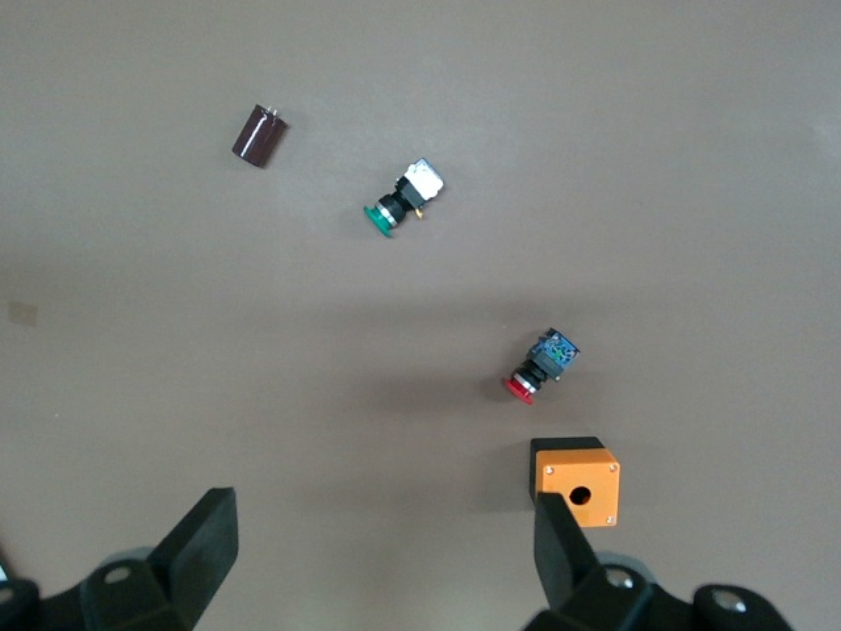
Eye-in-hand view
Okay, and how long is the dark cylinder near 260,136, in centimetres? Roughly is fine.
Roughly 5 cm

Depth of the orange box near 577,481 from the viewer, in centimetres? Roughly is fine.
Roughly 51 cm

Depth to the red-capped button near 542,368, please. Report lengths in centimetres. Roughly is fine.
Roughly 52 cm

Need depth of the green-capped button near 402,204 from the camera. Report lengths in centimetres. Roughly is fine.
Roughly 49 cm

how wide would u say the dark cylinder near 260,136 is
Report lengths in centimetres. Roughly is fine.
Roughly 3 cm

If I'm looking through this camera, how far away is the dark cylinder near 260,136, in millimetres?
Roughly 479 mm

